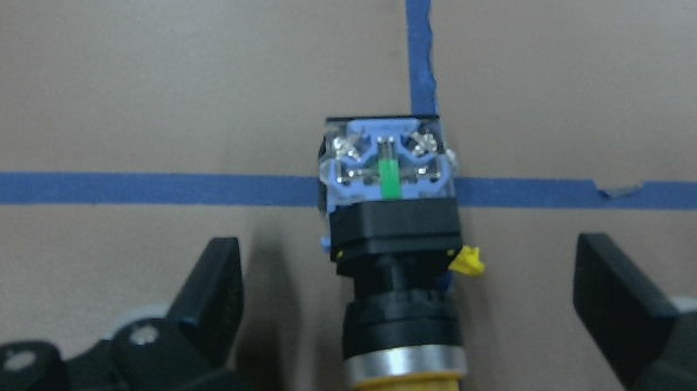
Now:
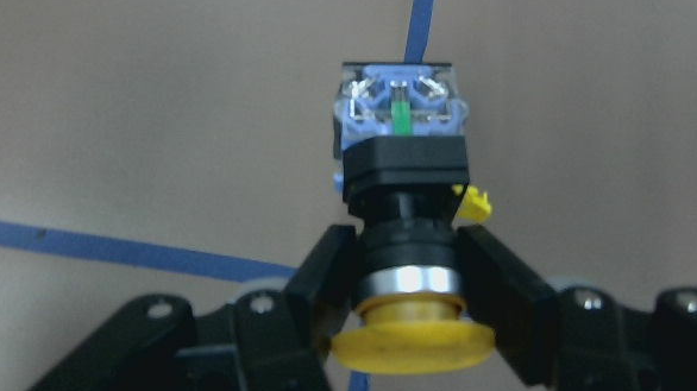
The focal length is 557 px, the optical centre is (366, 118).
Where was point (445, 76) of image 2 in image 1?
moved
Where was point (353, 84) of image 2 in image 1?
moved
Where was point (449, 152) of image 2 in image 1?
moved
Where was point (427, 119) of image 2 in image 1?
moved
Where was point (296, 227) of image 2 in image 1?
[303, 117]
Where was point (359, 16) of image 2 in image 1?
out of view
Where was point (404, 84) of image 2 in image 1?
moved
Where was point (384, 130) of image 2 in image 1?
moved
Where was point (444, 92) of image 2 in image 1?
moved
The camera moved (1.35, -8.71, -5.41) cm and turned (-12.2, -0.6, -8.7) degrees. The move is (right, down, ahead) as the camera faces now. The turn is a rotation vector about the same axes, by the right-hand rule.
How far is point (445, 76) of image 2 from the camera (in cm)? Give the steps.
Same point in image 1: it moved, so can't triangulate
Depth ≈ 16.3 cm
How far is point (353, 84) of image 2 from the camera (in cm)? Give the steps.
Same point in image 1: it moved, so can't triangulate
Depth ≈ 15.9 cm
